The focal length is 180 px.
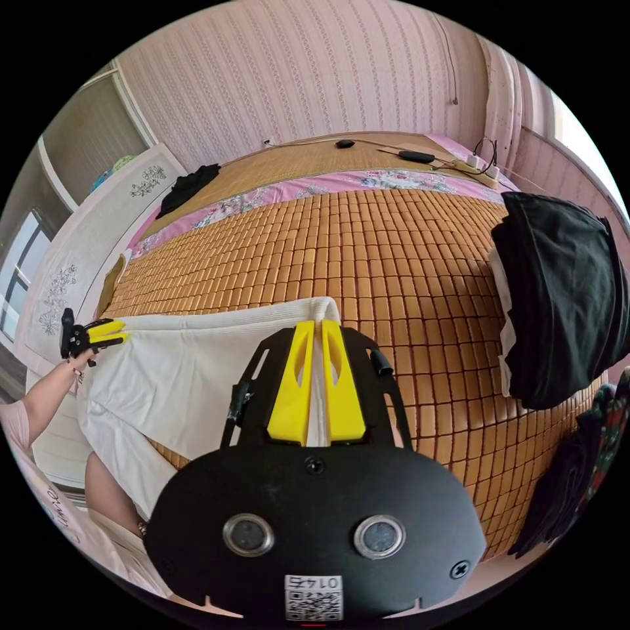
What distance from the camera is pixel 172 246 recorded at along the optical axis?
52.4cm

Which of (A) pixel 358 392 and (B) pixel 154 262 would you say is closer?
(A) pixel 358 392

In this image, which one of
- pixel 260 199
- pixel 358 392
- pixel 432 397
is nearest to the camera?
pixel 358 392

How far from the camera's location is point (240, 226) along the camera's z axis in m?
0.444

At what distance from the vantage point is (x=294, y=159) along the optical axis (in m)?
0.669

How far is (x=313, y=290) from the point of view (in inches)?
11.65

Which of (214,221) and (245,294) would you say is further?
(214,221)

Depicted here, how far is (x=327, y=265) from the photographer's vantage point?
31.3cm

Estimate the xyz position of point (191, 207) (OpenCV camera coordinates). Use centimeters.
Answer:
(-62.1, -57.6, 69.9)

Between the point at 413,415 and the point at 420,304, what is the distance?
154 mm

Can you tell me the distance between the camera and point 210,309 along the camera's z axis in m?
0.335

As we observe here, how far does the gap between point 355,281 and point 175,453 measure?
0.425 meters

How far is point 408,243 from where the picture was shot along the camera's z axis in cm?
30.0

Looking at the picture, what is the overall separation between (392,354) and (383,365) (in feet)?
0.526

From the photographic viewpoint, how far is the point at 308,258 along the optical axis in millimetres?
327

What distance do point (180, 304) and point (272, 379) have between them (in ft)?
1.374

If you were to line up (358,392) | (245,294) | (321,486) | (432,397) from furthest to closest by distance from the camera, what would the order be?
(245,294)
(432,397)
(358,392)
(321,486)

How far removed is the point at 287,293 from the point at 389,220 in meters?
0.263

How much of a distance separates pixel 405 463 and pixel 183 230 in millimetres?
868

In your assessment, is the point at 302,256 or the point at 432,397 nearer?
the point at 432,397

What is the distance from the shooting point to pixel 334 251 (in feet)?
1.060

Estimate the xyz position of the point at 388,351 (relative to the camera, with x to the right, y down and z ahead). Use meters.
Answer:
(0.094, 0.038, 0.227)

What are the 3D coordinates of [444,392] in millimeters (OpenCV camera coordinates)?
(159, 86, 186)
